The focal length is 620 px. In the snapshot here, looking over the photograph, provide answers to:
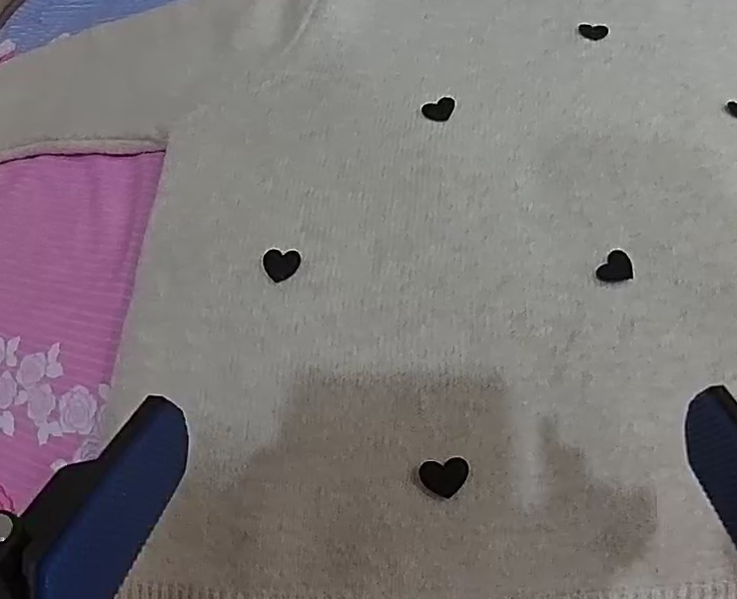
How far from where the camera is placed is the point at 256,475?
26.3cm

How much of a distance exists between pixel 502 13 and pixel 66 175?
1.079 feet

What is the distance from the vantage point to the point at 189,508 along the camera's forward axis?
0.850 feet

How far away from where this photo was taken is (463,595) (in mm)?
222

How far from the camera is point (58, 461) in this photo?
0.295 m

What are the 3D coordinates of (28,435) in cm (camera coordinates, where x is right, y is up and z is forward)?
(-19.2, -8.2, 30.7)

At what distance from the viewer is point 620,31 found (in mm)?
349

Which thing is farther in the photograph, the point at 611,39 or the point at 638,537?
the point at 611,39

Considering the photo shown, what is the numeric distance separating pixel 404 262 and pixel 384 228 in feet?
0.076

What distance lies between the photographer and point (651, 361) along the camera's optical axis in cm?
25.2

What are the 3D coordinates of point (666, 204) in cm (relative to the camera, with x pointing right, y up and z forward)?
(15.2, 4.6, 28.6)

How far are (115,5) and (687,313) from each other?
0.542 meters

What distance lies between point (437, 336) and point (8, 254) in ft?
0.993

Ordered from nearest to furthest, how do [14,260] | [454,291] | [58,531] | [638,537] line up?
[58,531] → [638,537] → [454,291] → [14,260]

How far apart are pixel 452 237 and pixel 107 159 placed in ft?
0.833

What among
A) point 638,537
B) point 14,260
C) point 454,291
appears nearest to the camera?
point 638,537

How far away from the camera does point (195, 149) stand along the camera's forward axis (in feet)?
1.199

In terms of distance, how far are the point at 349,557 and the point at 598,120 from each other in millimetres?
261

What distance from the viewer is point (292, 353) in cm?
28.9

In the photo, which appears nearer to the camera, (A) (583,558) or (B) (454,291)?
(A) (583,558)

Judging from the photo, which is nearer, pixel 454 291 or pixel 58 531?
pixel 58 531

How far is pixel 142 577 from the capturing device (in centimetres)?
24.4

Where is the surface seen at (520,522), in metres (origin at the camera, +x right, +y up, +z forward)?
(0.059, -0.092, 0.233)
